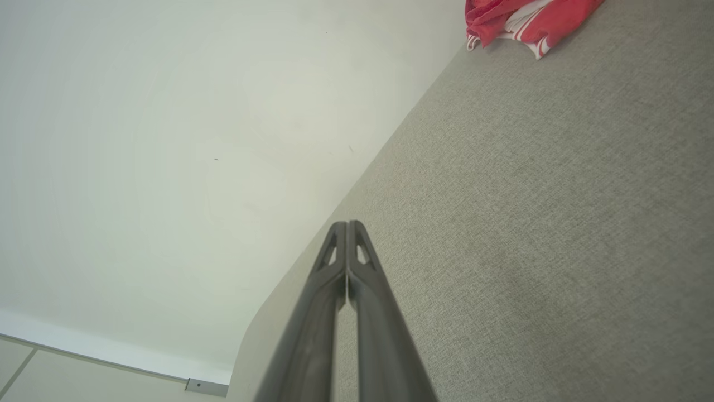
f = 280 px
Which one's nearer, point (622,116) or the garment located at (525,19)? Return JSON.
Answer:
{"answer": "point (622,116)"}
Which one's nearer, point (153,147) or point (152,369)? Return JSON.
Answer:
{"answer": "point (153,147)"}
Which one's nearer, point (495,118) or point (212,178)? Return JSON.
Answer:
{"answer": "point (495,118)"}
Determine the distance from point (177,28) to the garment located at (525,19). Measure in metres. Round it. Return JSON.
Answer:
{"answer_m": 0.56}
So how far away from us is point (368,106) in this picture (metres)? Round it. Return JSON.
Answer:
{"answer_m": 0.57}
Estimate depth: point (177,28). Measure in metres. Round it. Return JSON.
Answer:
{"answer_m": 0.48}
